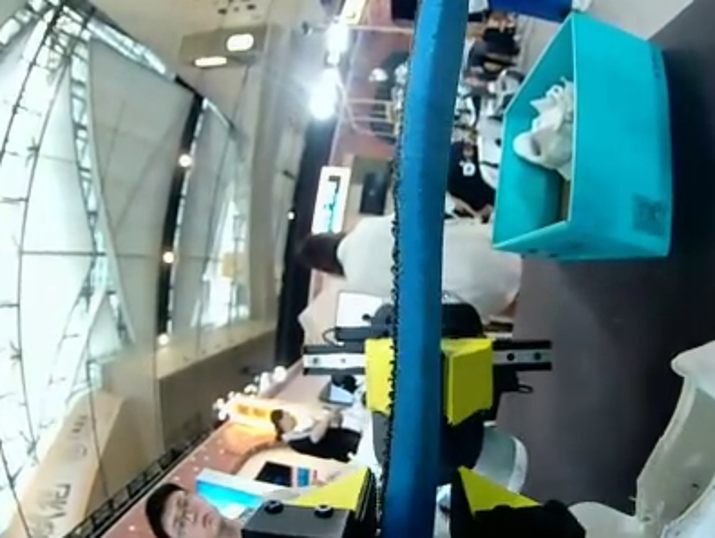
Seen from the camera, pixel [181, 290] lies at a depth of 19.8 ft.
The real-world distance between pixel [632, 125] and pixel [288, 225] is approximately 25.3 ft.
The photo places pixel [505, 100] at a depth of 12.3 ft.
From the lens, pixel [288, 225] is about 25.7 ft away.
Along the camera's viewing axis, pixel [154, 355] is 17.7 ft out.
